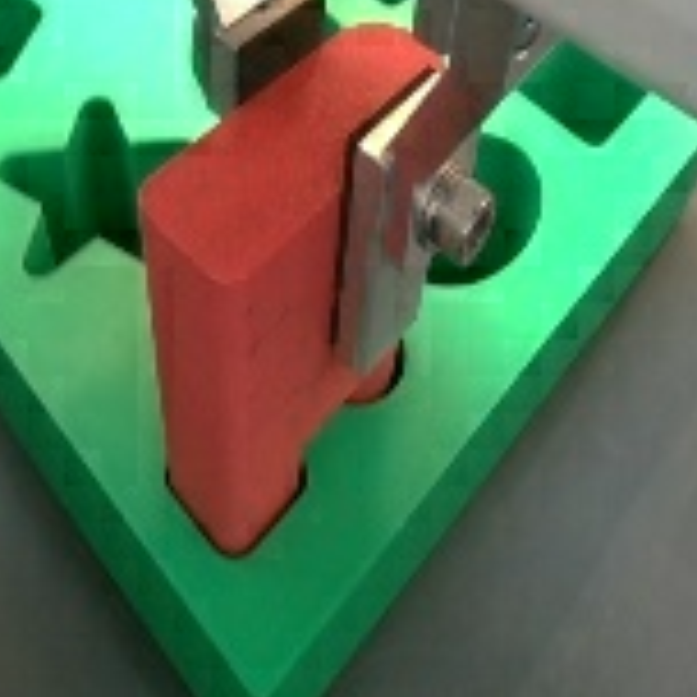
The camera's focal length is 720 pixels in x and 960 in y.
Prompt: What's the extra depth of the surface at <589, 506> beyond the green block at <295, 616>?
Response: 0.081 metres.

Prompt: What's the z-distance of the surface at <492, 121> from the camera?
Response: 0.231 metres.

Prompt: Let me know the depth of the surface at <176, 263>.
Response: 0.116 metres.

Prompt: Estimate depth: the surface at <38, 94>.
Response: 0.214 metres.

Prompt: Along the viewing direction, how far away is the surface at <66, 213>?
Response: 0.218 metres.

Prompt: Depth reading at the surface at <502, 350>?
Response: 0.187 metres.

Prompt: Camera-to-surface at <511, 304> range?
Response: 0.195 metres.

